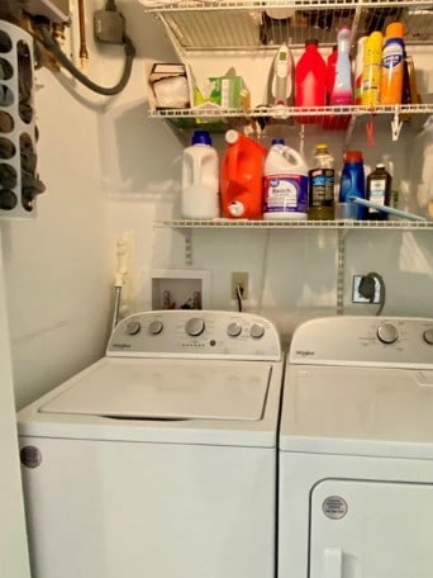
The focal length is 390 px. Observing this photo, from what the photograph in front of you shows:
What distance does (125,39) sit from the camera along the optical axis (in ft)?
6.33

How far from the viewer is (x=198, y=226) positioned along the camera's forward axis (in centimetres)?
170

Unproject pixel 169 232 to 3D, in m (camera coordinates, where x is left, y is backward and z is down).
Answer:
(0.22, -2.03, -0.28)

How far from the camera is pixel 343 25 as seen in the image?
156 cm

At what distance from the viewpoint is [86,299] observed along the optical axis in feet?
6.12

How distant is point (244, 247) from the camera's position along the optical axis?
195 cm

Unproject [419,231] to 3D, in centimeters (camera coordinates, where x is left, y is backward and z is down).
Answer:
(-96, -174, -27)

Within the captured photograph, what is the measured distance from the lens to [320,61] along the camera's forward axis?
5.05 feet

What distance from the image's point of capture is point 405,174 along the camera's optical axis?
1724mm

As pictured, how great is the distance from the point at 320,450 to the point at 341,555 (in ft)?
0.97

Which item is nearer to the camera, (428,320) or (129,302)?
(428,320)

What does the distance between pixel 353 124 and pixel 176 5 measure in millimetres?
821

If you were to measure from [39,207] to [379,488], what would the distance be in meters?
1.47

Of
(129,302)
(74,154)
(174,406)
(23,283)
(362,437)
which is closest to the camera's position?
(362,437)

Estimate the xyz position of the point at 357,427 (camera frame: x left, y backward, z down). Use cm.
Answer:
(-38, -101, 37)

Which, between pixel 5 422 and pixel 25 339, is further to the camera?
pixel 25 339

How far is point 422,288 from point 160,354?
1252 millimetres

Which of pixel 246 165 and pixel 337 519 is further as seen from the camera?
pixel 246 165

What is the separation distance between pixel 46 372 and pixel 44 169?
2.50 ft

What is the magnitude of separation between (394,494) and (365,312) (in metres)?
1.03

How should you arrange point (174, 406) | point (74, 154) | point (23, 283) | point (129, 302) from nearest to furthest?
point (174, 406) → point (23, 283) → point (74, 154) → point (129, 302)

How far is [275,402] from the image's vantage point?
1.20 meters

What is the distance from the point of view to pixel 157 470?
1.09 meters
